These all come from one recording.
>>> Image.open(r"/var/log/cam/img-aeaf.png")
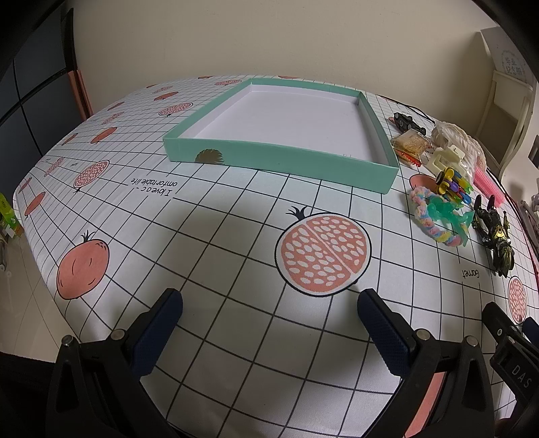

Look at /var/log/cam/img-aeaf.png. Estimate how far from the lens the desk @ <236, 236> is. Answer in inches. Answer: Approx. 6.1 in
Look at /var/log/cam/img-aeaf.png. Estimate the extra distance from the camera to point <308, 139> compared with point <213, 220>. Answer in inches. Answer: Approx. 3.0 in
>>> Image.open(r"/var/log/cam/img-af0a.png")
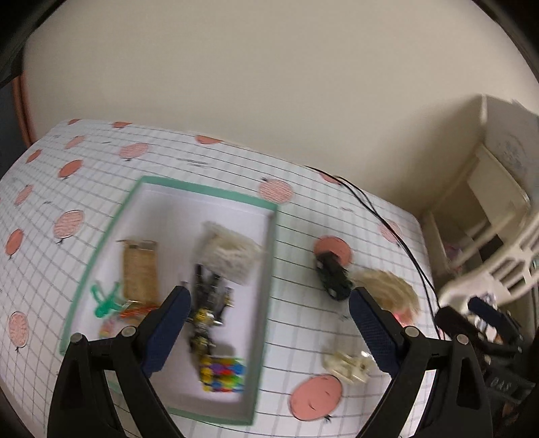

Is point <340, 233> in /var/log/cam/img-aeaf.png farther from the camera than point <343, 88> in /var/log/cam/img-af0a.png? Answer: No
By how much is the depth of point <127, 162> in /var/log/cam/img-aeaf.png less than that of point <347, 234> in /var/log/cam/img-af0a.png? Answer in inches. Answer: 4.6 in
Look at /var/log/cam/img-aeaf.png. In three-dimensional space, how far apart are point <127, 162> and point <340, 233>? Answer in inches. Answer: Approx. 11.5 in
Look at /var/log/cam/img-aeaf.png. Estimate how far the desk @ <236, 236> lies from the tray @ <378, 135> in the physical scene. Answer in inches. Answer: Approx. 9.1 in
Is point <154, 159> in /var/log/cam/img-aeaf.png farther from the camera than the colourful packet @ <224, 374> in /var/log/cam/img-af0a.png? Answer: Yes
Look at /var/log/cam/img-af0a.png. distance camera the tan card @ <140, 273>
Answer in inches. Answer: Approx. 7.8 in
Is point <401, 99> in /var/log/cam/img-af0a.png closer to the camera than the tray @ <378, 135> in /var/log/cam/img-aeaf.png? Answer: No
